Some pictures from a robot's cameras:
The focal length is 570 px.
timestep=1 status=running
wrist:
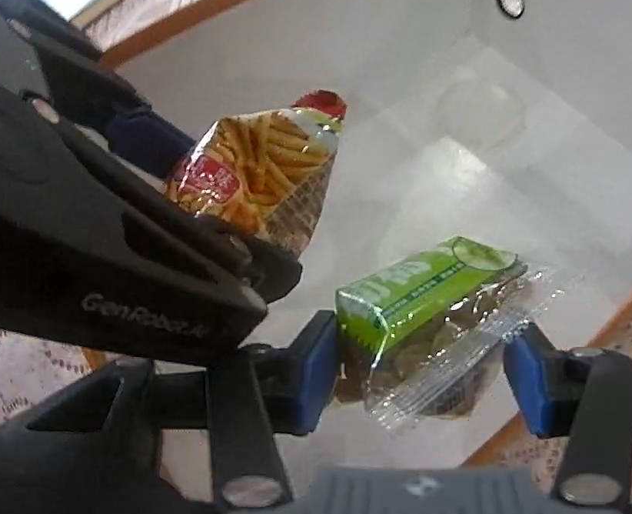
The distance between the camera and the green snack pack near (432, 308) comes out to thirteen centimetres.
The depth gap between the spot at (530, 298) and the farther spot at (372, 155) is nineteen centimetres.
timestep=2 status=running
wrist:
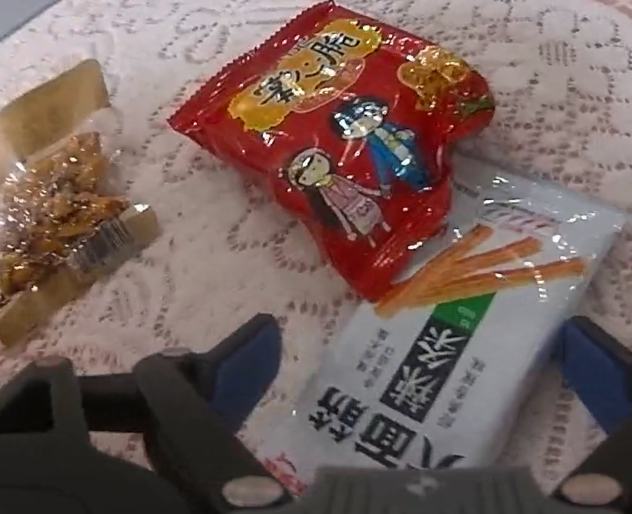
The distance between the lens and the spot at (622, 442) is seven centimetres.
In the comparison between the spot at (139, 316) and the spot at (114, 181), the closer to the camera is the spot at (139, 316).
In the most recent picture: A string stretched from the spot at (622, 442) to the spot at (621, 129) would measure fifteen centimetres.
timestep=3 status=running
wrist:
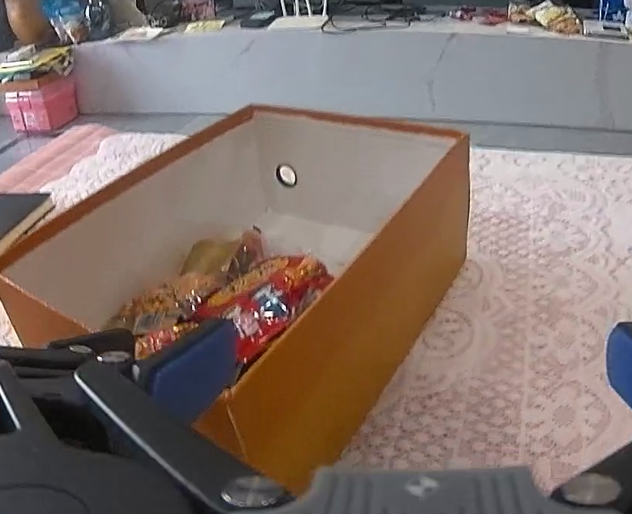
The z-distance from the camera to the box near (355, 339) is thirty-one centimetres.
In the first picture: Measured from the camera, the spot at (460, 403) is thirteen centimetres away.
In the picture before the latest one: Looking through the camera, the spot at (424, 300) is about sixteen centimetres away.
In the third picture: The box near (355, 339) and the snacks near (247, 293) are nine centimetres apart.
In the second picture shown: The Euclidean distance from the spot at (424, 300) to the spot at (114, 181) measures fifteen centimetres.
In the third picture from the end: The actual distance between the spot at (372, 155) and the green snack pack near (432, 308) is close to twenty-one centimetres.
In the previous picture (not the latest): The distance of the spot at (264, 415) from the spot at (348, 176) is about eight centimetres.
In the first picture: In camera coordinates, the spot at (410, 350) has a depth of thirteen centimetres.
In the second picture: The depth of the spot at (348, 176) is eighteen centimetres.
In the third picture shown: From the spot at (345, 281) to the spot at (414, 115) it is one hundred sixty-four centimetres.
